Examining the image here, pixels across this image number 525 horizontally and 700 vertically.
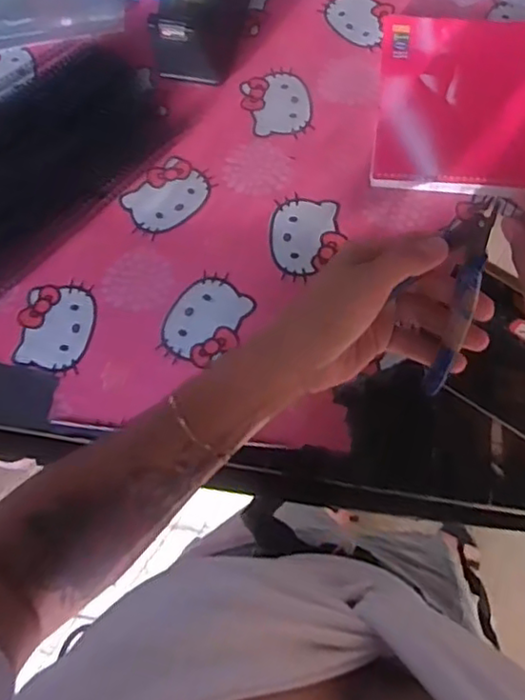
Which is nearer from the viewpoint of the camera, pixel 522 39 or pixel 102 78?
pixel 522 39

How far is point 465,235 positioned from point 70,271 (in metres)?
0.414

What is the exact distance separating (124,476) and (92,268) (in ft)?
0.970

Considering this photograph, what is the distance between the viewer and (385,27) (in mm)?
622

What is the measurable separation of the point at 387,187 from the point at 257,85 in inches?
7.59

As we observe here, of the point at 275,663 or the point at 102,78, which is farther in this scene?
the point at 102,78

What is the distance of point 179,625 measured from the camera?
30.5 centimetres

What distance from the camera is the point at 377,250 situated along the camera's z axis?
1.204 ft

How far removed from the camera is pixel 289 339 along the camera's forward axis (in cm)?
37.7

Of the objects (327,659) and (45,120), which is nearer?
(327,659)

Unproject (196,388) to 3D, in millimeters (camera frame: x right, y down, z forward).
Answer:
(-37, 16, 399)

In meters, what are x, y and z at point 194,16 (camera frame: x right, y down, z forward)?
(-0.073, -0.358, 0.616)

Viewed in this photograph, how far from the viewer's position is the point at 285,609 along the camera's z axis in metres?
0.317

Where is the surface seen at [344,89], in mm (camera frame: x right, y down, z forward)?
(91, -289, 637)

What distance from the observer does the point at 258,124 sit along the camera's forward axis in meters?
0.648

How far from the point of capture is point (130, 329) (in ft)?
2.052

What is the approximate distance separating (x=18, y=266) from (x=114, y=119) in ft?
0.598

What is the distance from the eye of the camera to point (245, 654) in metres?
0.295

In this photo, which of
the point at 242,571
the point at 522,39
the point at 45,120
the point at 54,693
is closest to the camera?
the point at 54,693

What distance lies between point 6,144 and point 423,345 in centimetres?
48.9

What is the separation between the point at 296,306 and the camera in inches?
14.77

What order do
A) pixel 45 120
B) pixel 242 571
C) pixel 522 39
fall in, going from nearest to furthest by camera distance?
pixel 242 571, pixel 522 39, pixel 45 120
